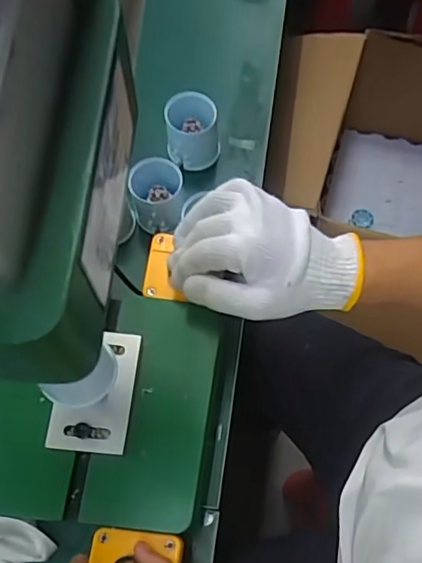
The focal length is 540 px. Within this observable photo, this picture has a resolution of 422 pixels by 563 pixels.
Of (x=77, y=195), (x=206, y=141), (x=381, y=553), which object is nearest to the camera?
(x=77, y=195)

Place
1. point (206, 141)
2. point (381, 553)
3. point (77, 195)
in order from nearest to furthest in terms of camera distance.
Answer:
point (77, 195), point (381, 553), point (206, 141)

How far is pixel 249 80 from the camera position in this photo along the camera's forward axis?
692 millimetres

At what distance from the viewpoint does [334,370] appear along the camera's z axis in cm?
68.4

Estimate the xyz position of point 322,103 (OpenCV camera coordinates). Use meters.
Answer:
(0.274, -0.409, 1.388)

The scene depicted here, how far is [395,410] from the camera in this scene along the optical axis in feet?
2.121

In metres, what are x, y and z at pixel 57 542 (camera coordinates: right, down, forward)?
(-0.132, 0.224, 0.439)

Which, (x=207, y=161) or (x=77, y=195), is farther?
(x=207, y=161)

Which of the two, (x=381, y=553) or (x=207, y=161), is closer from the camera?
(x=381, y=553)

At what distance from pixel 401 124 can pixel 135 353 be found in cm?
113.1

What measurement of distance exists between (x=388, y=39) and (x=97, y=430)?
1049 millimetres

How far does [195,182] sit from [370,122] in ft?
2.855

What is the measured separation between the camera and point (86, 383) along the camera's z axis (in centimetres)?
42.8

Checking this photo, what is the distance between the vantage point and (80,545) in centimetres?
44.3

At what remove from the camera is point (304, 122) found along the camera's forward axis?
56.35 inches

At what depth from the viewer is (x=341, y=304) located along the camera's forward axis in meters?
0.465

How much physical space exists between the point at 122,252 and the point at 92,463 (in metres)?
0.254

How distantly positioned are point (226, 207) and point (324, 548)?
403mm

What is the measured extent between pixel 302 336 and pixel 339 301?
23.2cm

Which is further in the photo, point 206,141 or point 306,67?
point 306,67

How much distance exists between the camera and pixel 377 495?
420 mm

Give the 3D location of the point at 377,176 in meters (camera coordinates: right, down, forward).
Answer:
(0.393, -0.235, 1.306)

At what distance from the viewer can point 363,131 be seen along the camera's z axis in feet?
4.548
